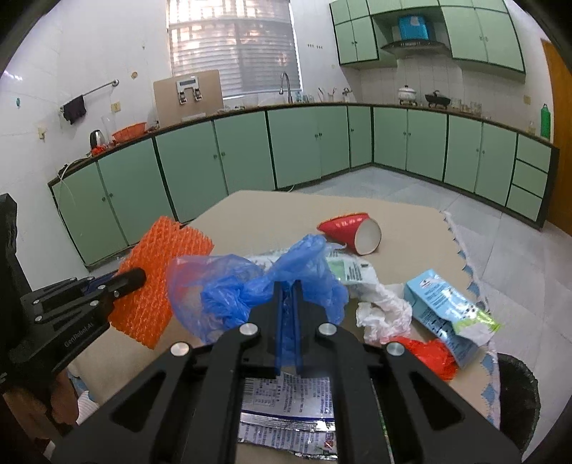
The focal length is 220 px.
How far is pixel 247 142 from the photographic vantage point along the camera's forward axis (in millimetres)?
1559

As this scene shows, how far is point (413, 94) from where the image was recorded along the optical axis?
1756mm

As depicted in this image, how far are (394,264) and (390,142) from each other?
2.321m

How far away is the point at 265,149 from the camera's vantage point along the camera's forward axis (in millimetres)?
1660

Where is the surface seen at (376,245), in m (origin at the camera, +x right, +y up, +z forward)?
(0.133, -0.018, 0.309)

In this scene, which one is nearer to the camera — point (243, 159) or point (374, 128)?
point (243, 159)

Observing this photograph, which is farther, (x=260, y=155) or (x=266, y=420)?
(x=260, y=155)

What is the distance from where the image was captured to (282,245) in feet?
1.180

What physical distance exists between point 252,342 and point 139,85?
2.197 meters

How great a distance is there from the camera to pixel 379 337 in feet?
0.549

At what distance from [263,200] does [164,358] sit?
0.485m

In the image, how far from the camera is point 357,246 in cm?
30.0

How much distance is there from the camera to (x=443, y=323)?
16.4 centimetres

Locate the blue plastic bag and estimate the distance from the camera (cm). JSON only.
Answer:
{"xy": [257, 285], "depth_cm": 12.3}

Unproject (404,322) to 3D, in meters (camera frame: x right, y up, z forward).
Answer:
(0.107, -0.082, 0.169)

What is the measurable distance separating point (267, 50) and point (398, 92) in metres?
1.552

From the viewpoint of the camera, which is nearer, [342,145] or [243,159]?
[243,159]

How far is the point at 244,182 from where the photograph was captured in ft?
5.537
